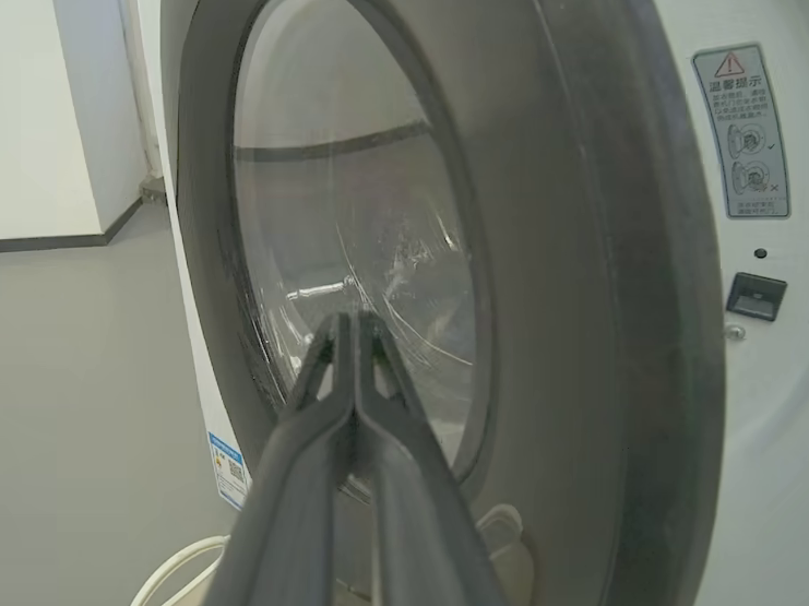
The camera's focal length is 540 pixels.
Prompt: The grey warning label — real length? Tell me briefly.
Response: The real-world length of the grey warning label comes to approximately 3.1 inches.

